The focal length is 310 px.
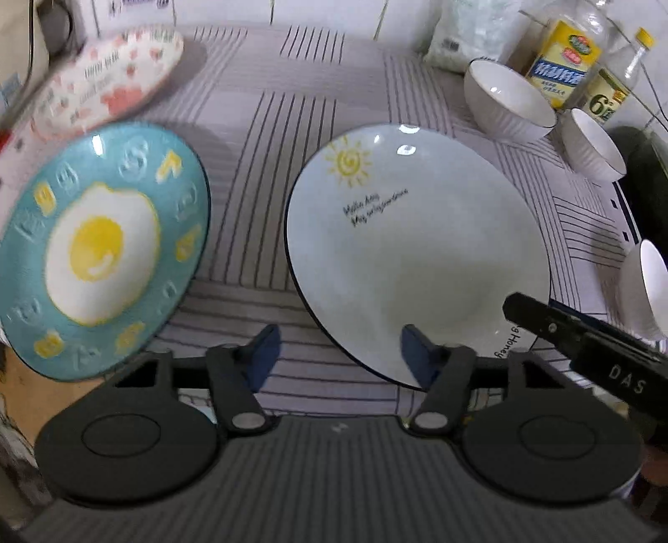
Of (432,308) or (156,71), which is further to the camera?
(156,71)

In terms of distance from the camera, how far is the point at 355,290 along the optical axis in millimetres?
197

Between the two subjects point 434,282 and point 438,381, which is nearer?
point 438,381

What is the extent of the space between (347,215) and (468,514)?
198 millimetres

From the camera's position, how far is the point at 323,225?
0.202m

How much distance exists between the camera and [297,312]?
0.623 ft

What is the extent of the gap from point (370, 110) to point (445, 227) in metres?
0.139

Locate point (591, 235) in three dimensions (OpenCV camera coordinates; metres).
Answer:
(0.294, -0.040, 0.273)

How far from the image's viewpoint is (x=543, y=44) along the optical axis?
0.280 metres

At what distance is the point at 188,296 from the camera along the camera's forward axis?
0.593 feet

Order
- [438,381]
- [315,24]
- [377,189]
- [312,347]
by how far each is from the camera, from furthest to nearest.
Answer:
[315,24]
[377,189]
[312,347]
[438,381]

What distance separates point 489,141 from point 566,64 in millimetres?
198

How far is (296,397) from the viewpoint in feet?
0.554

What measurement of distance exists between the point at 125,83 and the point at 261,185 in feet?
0.778

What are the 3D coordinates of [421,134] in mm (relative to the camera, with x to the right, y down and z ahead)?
(68, -111, 235)

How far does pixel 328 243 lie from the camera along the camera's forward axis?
20.0 centimetres

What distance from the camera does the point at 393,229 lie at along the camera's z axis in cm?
22.2

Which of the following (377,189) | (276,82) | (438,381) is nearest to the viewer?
(438,381)

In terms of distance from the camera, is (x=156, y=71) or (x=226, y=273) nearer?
(x=226, y=273)

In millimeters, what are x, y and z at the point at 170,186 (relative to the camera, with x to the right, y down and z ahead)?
(-120, -59, 195)

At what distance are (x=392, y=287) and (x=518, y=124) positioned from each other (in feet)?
0.742

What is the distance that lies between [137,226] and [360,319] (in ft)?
0.554

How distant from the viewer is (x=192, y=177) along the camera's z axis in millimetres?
188
